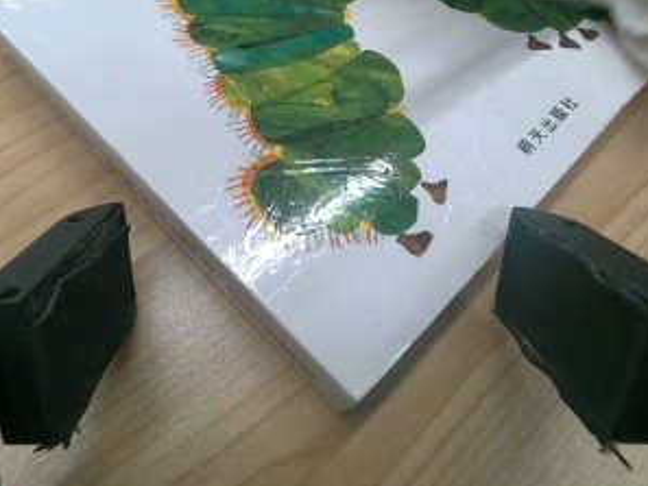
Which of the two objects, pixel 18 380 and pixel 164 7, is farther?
pixel 164 7

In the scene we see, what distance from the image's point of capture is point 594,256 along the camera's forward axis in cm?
7.3

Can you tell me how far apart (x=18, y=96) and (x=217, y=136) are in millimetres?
60

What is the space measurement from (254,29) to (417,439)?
0.101m

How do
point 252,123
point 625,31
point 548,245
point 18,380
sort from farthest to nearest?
point 625,31 > point 252,123 > point 548,245 > point 18,380

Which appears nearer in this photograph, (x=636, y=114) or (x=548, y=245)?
(x=548, y=245)

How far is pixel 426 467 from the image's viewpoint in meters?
0.095

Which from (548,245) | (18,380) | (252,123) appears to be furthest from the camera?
(252,123)

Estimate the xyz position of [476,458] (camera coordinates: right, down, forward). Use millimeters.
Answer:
(30, 43, 97)

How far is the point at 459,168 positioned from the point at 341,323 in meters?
0.045

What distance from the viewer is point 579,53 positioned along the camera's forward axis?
5.21 inches

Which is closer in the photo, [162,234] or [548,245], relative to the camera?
[548,245]

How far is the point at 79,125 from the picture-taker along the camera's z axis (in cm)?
10.1

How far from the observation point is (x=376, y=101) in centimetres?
11.2

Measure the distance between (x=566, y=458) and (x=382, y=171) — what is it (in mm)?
70

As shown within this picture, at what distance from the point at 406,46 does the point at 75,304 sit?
0.099 m

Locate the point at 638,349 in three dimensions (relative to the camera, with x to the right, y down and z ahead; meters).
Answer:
(0.040, 0.014, 0.064)

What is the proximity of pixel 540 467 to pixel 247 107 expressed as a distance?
0.096m

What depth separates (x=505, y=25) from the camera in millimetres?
132

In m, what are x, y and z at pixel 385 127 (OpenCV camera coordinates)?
(0.014, -0.026, 0.108)

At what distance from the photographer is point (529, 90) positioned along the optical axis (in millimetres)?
122

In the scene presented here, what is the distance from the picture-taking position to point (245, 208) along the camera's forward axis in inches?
3.69

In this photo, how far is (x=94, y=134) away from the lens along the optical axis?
0.097 meters
